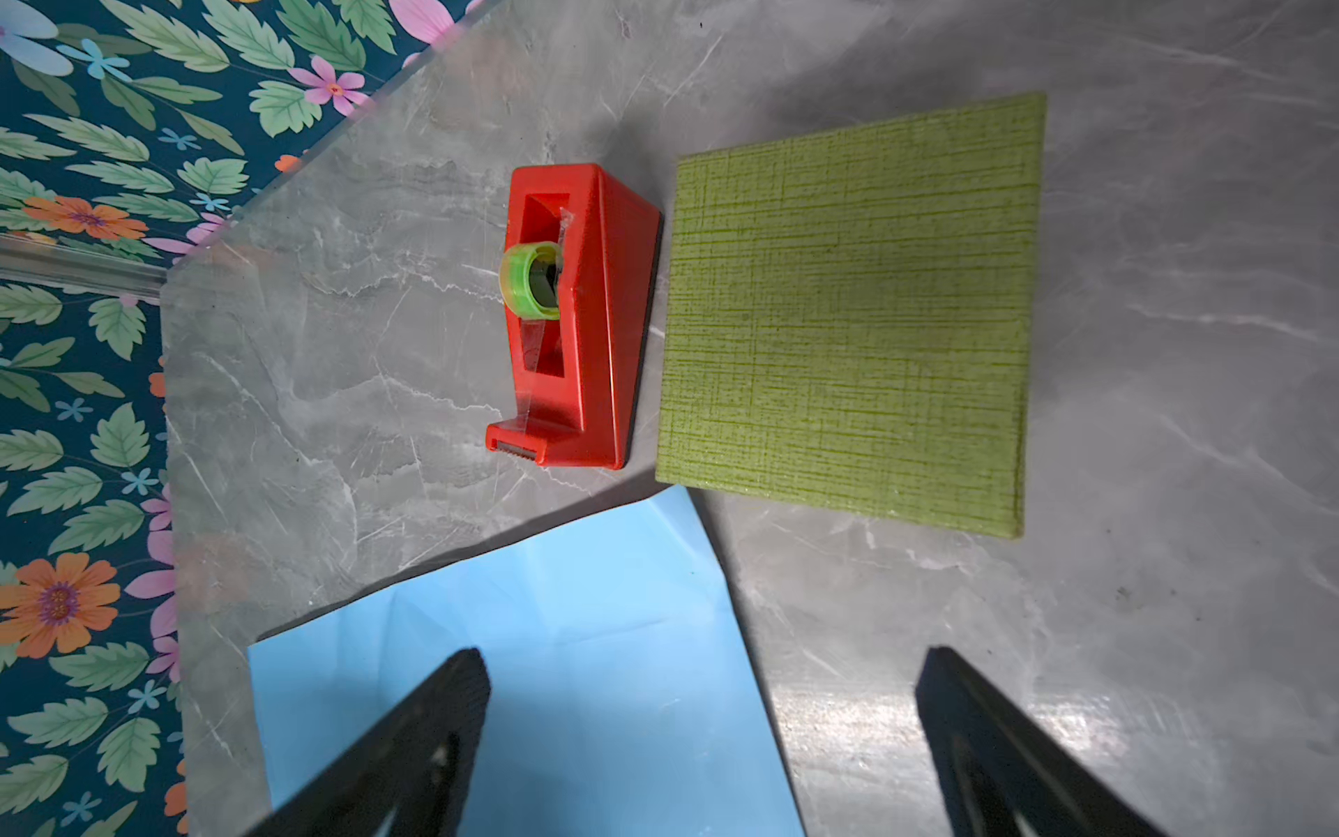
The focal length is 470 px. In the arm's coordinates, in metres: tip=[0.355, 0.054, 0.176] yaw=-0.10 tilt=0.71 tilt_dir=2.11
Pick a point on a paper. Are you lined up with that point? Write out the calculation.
Paper: pixel (630, 742)
Where the gripper would land, going straight down: (843, 534)
Offset right in the image ≈ -0.132 m
Offset up in the image ≈ -0.128 m
Image right, in the arm's axes = (cos(yaw), sin(yaw)) = (cos(-0.10), sin(-0.10)) = (0.995, -0.100)
Image up, in the arm's axes = (-sin(yaw), cos(yaw)) = (0.100, 0.995)
Move = offset right × image right + offset up × image up = -0.132 × (0.995, -0.100) + (-0.128) × (0.100, 0.995) = (-0.144, -0.114) m
New position = tip + move = (0.355, 0.054) + (-0.144, -0.114) = (0.211, -0.060) m
Length of the move = √((-0.144)² + (-0.114)²) = 0.184 m
Lined up (within 0.02 m)? 0.184 ≥ 0.02, so no
